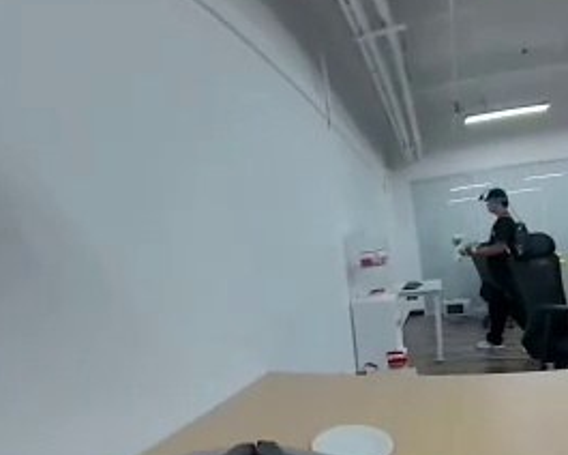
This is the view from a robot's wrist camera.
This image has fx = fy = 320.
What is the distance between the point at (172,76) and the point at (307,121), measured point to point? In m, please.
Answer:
Around 1.10 m
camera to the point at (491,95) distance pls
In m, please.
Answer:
Around 4.39 m
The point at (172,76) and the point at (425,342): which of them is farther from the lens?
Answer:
The point at (425,342)
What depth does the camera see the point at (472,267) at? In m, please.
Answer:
Around 4.52 m
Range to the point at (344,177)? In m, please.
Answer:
Around 2.36 m
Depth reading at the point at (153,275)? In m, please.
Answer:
Around 0.69 m
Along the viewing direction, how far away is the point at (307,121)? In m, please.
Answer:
Around 1.86 m
